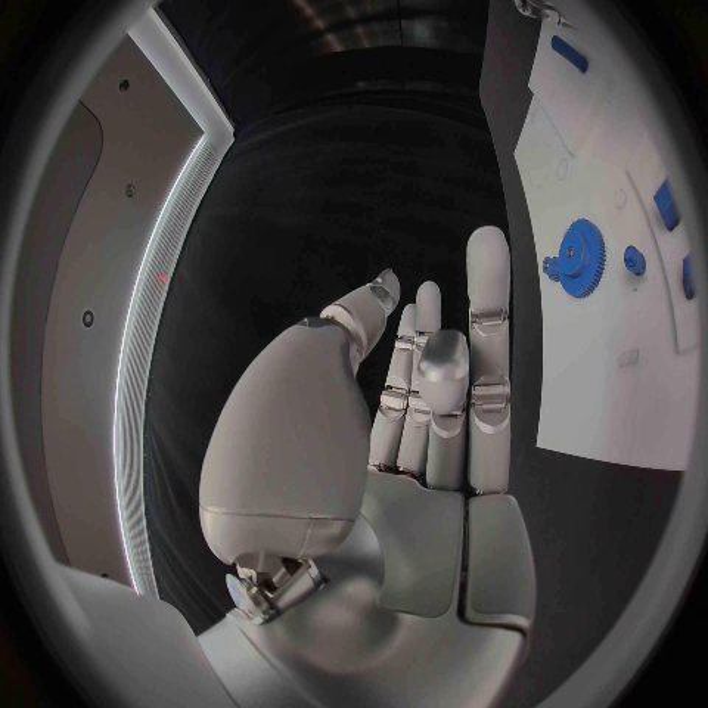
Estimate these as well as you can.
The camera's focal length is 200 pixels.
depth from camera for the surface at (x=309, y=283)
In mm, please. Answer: 668
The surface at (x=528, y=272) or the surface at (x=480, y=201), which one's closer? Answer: surface at (x=528, y=272)
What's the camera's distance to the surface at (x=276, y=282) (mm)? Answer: 702
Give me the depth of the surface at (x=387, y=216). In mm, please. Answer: 642
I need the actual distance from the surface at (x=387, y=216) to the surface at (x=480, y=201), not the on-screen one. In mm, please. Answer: 354
